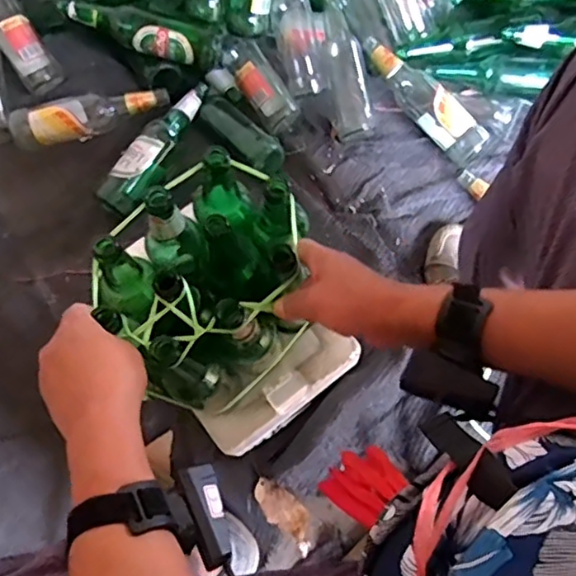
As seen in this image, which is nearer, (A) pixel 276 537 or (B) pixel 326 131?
(A) pixel 276 537

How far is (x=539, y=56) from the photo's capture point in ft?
3.344

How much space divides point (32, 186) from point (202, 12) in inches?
15.88

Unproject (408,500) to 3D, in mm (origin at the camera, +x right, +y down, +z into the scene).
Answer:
(86, 152, 425)

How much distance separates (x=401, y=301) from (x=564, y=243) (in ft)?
0.458

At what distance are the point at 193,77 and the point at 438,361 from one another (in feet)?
2.503

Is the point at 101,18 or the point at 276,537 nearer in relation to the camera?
the point at 276,537

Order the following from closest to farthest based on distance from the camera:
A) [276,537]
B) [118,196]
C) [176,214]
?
1. [176,214]
2. [276,537]
3. [118,196]

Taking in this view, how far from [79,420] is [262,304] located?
0.672 feet

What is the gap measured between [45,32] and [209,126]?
0.355 m

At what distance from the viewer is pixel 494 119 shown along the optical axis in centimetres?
101.3

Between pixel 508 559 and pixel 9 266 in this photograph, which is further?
pixel 9 266

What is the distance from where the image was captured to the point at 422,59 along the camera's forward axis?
1.022m

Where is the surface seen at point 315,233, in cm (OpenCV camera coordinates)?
(4.4, -8.7, 94.2)

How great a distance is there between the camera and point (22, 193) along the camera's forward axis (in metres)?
1.004

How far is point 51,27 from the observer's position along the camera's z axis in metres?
1.060

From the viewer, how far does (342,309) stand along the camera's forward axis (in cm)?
49.9

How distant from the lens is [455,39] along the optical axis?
1014mm

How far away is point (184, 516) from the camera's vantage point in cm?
41.3

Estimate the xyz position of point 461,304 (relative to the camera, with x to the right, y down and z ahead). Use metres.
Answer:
(0.132, 0.013, 0.452)

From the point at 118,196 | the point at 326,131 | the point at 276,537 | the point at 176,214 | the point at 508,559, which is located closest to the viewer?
the point at 508,559

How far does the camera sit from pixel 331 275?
19.89 inches

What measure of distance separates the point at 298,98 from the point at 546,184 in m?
0.618
